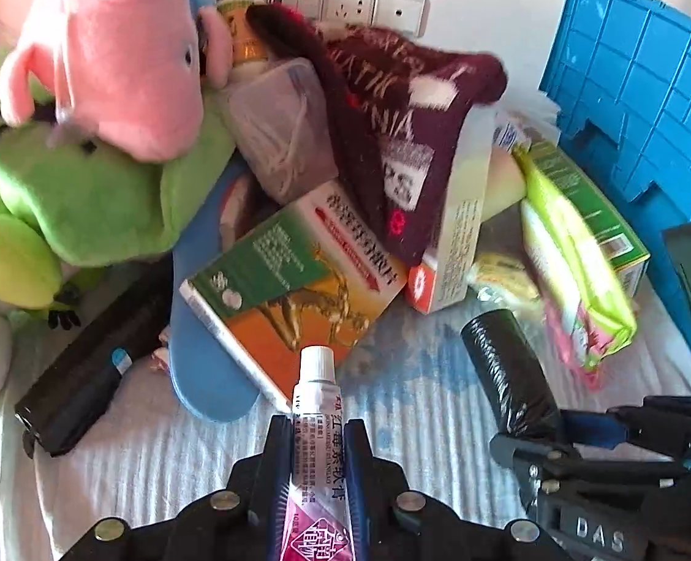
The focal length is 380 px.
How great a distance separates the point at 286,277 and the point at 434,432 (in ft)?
0.364

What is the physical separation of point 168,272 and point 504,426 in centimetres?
20.4

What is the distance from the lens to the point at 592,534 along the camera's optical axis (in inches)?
3.51

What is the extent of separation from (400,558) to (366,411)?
0.128m

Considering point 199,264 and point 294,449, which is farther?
point 199,264

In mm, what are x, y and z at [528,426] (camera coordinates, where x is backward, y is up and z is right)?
(-161, -68, 92)

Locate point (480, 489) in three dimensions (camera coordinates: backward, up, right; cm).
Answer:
(-16.3, -10.3, 7.2)

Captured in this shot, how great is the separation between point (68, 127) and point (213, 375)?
13.2 centimetres

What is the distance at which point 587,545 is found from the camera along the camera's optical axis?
88mm

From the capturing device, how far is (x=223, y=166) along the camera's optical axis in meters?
0.195

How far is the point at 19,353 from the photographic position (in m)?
0.168

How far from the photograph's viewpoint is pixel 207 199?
19.9cm

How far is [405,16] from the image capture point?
0.519 m

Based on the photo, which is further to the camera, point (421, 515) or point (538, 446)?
point (538, 446)

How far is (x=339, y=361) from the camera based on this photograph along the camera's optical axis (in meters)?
0.192

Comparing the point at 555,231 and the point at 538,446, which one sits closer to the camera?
the point at 538,446

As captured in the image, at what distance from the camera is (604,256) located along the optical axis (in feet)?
0.556
